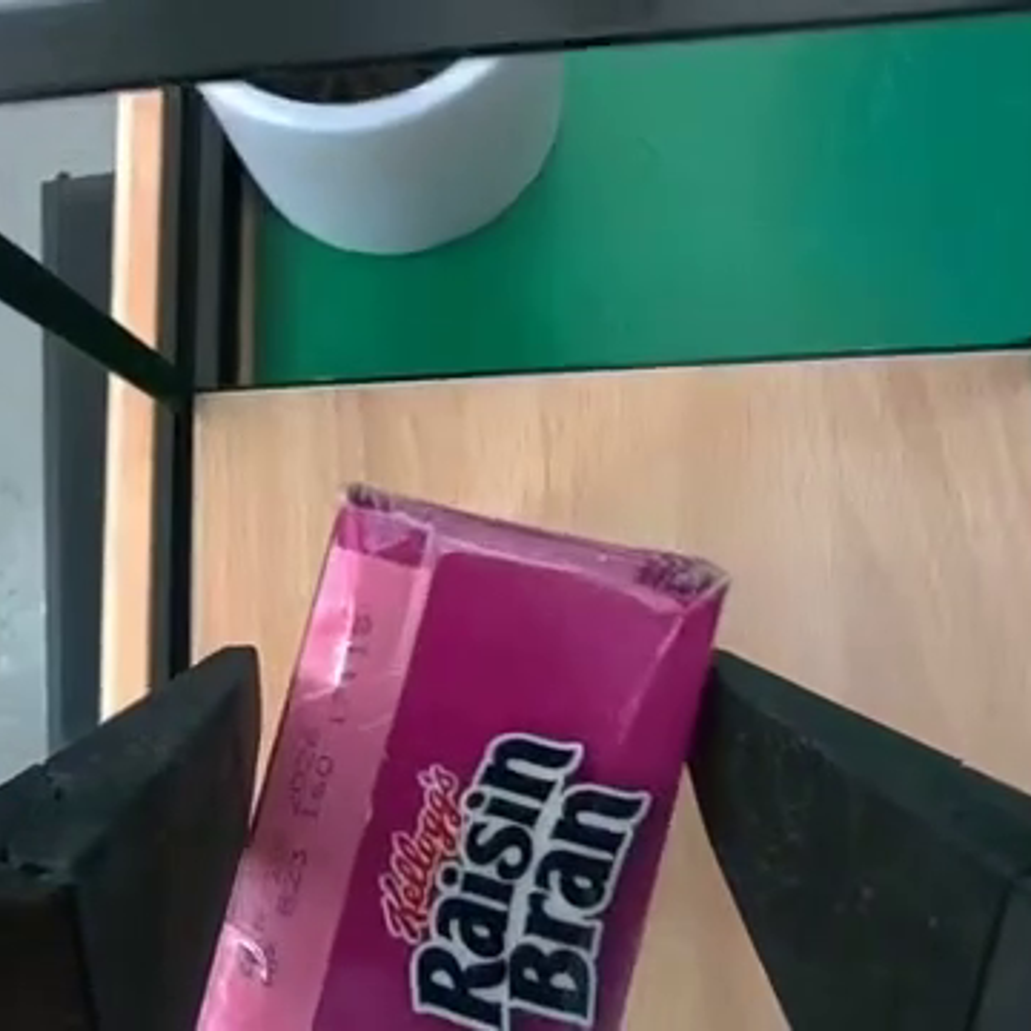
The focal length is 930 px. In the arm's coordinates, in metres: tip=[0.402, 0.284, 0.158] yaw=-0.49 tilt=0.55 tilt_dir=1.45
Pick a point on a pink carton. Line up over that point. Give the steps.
Pink carton: pixel (499, 748)
Going straight down, the gripper lands at: (474, 685)
Error right in the picture ≈ 0.005 m
Error up in the picture ≈ -0.007 m
Picture right, in the arm's axes = (cos(yaw), sin(yaw)) = (cos(-0.49), sin(-0.49)) = (0.882, -0.471)
Picture up, in the arm's axes = (-sin(yaw), cos(yaw)) = (0.471, 0.882)
Move = error right * picture right + error up * picture up = 0.005 * (0.882, -0.471) + (-0.007) * (0.471, 0.882) = (0.001, -0.009) m
New position = tip + move = (0.402, 0.284) + (0.001, -0.009) = (0.403, 0.275) m
Length of the move = sqrt(0.001^2 + (-0.009)^2) = 0.009 m
Lined up already (within 0.02 m)? 0.009 < 0.02, so yes
